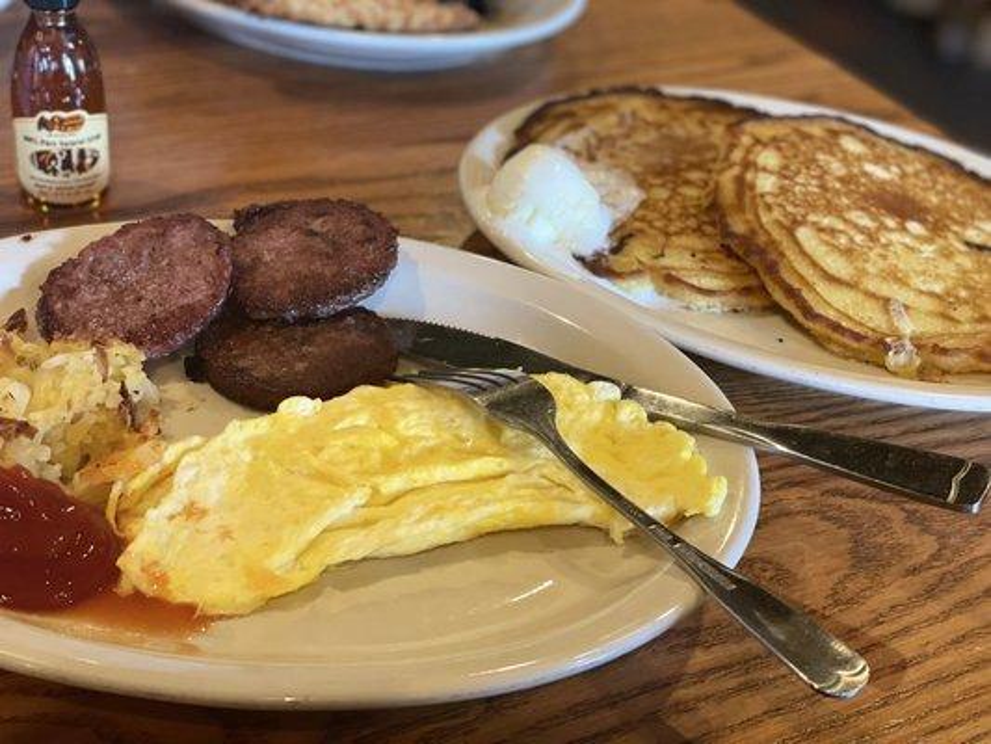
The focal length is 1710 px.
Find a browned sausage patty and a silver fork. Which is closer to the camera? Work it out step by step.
Browned sausage patty: at (294, 358), depth ≈ 57.2 cm
Silver fork: at (703, 570), depth ≈ 47.9 cm
Comparison: 47.9 < 57.2
Closer: silver fork
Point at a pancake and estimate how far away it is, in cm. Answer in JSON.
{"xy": [666, 186], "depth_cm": 72.8}
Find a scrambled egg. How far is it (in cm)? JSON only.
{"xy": [382, 486], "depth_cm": 51.1}
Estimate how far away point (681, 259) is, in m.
0.67
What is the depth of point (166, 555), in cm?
48.3
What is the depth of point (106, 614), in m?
0.47
